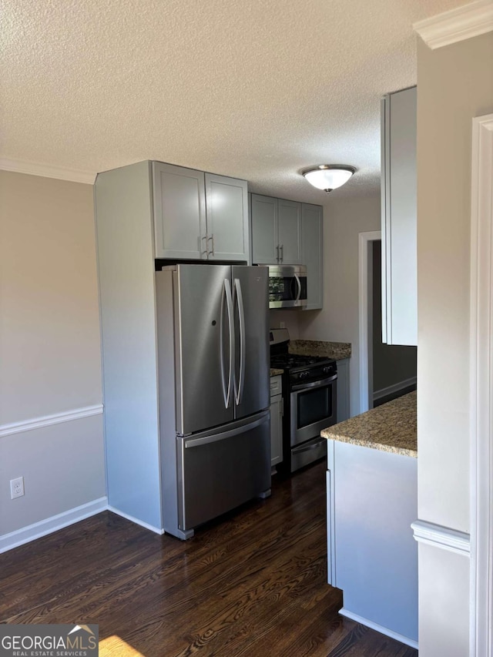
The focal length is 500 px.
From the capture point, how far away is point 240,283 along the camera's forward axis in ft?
11.1

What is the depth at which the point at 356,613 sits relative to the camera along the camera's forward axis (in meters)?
2.37

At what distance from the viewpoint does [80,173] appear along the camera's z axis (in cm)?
335

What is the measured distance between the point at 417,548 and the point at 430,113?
164 centimetres

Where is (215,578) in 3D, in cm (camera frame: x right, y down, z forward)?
(-17, 139, 277)

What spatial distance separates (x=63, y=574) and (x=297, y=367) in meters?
2.30

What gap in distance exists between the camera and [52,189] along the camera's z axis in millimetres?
3262

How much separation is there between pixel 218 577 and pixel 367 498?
1.08 meters

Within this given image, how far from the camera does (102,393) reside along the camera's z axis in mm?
3629

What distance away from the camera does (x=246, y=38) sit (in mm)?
1607

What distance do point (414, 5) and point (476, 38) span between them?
0.77 ft

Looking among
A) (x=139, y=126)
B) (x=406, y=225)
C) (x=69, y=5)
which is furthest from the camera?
(x=139, y=126)

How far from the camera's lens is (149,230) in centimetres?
311

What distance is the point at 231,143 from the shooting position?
2.76 meters

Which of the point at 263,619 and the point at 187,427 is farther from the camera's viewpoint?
the point at 187,427

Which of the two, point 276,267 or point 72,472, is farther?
point 276,267

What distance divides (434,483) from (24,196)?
282cm

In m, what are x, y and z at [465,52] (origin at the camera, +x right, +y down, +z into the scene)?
(0.69, -0.87, 1.56)

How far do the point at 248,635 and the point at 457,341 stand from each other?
5.52 feet

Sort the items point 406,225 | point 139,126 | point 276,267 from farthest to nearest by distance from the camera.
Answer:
point 276,267 → point 139,126 → point 406,225

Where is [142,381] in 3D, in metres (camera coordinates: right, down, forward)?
(-0.69, 0.35, 3.30)

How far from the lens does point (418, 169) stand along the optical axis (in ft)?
5.58
